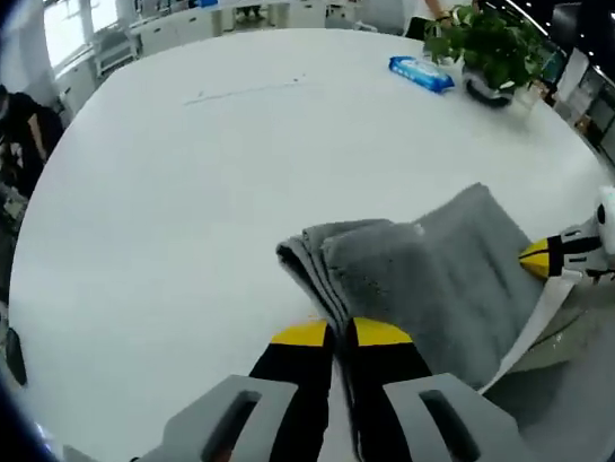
[request] Camera distance of point column 420, row 140, in inches? No need to be exact. Reply in plain English.
[reply] The estimated depth of point column 420, row 140 from the camera is 13 inches.
[request] how far is it point column 508, row 321 to point column 420, row 140
Measure in inches. No need to be exact. Reply in plain English.
[reply] The straight-line distance between point column 508, row 321 and point column 420, row 140 is 12 inches.
[request] Check whether point column 508, row 321 lies at a greater depth than point column 315, row 54.
[reply] nope
[request] quick q: point column 450, row 136 farther from cam than point column 428, row 236?
[reply] yep
